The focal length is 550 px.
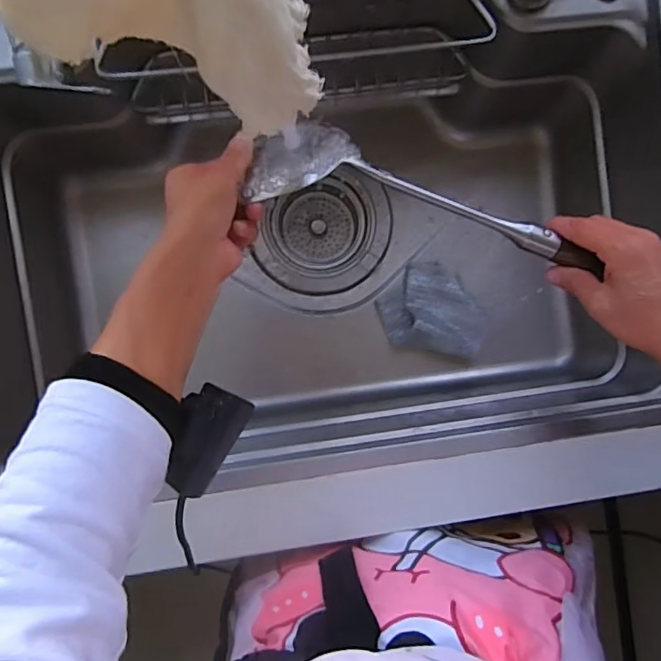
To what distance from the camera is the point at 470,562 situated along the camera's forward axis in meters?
0.442

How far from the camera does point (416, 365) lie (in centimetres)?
71.6

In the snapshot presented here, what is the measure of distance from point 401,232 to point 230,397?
42.8 centimetres

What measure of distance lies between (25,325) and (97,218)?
18.2cm

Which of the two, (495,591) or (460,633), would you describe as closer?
(460,633)

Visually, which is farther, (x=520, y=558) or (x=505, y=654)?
(x=520, y=558)

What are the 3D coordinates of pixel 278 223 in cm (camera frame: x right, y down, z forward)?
(-6.6, -13.7, 73.3)

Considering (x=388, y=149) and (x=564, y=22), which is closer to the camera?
(x=564, y=22)

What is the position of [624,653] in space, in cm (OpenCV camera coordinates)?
(51.6, 56.7, 89.3)

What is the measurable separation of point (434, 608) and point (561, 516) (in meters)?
0.255

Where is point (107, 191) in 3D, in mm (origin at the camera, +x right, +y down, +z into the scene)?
(-273, -168, 709)

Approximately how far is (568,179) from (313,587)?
55.5cm

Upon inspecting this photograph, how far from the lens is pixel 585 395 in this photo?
57.4 cm

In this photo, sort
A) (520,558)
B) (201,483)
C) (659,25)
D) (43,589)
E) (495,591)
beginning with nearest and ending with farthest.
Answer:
(43,589), (201,483), (495,591), (520,558), (659,25)

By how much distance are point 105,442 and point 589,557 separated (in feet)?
1.487

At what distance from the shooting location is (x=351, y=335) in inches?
27.89

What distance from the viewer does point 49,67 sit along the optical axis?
17.53 inches

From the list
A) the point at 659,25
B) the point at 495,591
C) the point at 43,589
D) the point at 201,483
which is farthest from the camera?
the point at 659,25

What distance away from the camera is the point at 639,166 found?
0.553 m

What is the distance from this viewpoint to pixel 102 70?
20.48 inches

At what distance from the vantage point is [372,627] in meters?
0.363

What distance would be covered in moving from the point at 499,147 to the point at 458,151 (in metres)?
0.052

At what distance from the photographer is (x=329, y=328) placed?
0.711m
